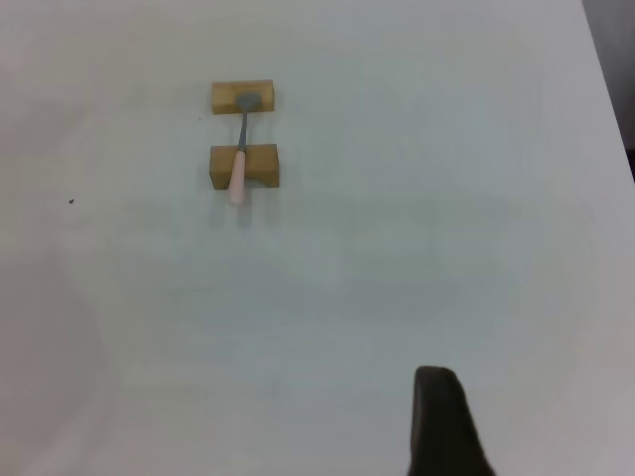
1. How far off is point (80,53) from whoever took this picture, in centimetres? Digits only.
64.6
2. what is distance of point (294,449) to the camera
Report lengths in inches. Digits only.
17.5
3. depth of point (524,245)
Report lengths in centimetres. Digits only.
52.5
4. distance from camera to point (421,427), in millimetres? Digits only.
100
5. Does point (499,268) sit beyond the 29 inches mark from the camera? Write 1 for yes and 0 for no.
0
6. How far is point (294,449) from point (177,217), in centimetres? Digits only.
22.9
